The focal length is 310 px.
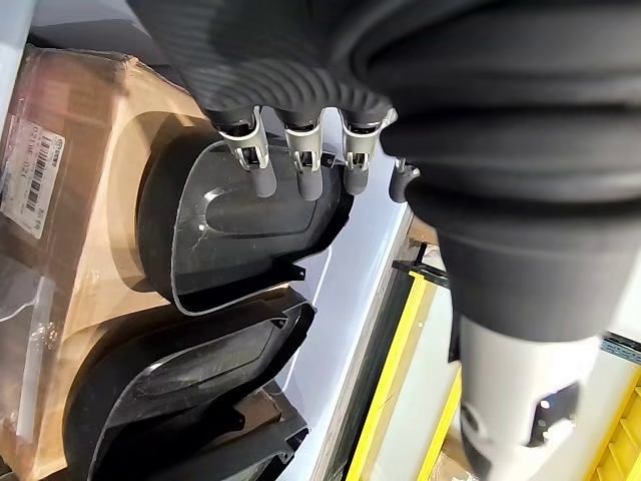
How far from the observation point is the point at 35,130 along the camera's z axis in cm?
25.9

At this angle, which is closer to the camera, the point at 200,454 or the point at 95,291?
the point at 95,291

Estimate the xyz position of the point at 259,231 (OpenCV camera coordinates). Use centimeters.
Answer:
(-8.2, -3.2, 38.2)

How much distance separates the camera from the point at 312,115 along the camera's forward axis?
12.5 cm

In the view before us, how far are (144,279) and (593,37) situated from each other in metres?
0.325

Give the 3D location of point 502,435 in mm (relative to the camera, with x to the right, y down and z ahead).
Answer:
(35, 35, 63)

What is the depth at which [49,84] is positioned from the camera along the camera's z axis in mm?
251

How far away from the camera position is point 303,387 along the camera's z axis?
51.3cm

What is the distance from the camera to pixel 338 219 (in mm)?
486

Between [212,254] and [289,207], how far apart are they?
0.118m

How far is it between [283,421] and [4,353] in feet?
1.104

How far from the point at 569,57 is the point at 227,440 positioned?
0.488 m

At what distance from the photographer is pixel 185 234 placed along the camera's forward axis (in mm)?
305

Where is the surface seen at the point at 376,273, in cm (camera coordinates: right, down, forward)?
(7.6, 2.3, 48.7)

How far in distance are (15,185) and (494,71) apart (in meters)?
0.371

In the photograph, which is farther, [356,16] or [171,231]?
[171,231]

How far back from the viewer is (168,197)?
0.778 feet

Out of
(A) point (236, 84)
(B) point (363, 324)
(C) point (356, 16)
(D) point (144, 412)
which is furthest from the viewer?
(B) point (363, 324)

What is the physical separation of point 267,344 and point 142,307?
0.673ft

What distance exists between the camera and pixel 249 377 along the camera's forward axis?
1.536 ft

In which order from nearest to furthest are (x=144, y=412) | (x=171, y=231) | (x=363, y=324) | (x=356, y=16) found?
1. (x=356, y=16)
2. (x=171, y=231)
3. (x=144, y=412)
4. (x=363, y=324)

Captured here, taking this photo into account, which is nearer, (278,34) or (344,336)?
(278,34)

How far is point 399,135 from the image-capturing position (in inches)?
2.46
